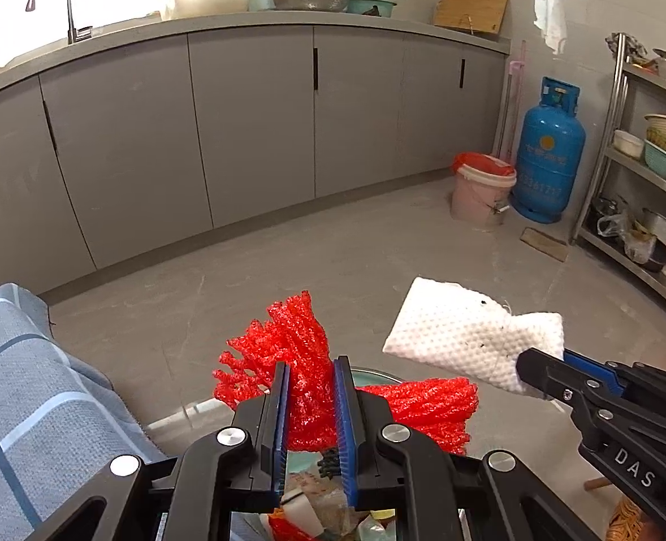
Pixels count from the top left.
the surface at (322,476) z distance from camera: 32.2cm
real distance the surface at (7,243) to the surface at (491,140): 228.1cm
the surface at (7,243) depth value: 69.7cm
the surface at (546,91) observed depth: 121.4cm
